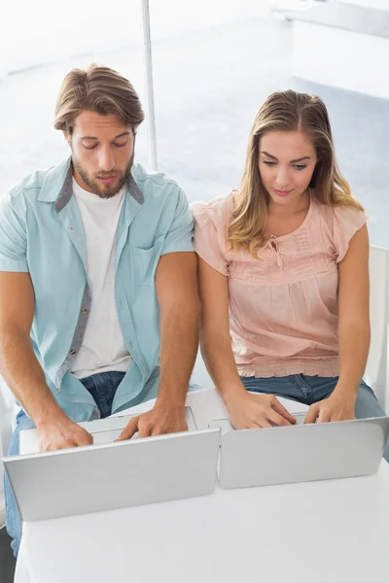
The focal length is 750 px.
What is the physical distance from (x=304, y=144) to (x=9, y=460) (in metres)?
0.98

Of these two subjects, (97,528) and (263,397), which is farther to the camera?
(263,397)

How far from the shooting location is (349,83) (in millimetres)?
5965

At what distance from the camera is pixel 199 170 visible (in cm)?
524

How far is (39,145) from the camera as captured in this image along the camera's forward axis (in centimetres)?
547

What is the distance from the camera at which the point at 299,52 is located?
589cm

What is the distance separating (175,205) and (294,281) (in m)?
0.34

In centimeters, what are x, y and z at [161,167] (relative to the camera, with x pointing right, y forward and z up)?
(-23, 544, 89)

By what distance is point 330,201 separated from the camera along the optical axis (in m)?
1.83

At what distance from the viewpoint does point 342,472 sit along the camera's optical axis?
1290mm

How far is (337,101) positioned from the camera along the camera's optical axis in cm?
615

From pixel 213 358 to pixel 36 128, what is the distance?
177 inches

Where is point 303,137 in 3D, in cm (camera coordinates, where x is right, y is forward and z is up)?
(25, 170, 35)

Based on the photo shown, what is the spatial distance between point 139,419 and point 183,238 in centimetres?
52

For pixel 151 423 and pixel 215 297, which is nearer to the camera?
pixel 151 423

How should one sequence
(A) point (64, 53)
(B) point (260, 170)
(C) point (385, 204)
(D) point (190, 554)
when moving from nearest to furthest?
(D) point (190, 554) → (B) point (260, 170) → (C) point (385, 204) → (A) point (64, 53)

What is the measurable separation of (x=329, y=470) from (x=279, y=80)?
17.0ft

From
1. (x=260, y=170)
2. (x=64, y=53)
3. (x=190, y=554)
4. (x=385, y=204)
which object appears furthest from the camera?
(x=64, y=53)

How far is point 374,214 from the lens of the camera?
459cm

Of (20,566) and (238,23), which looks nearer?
(20,566)

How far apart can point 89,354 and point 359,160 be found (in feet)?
12.8

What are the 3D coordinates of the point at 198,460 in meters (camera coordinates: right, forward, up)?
(0.01, 1.21, -0.27)

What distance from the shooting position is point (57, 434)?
1395 millimetres
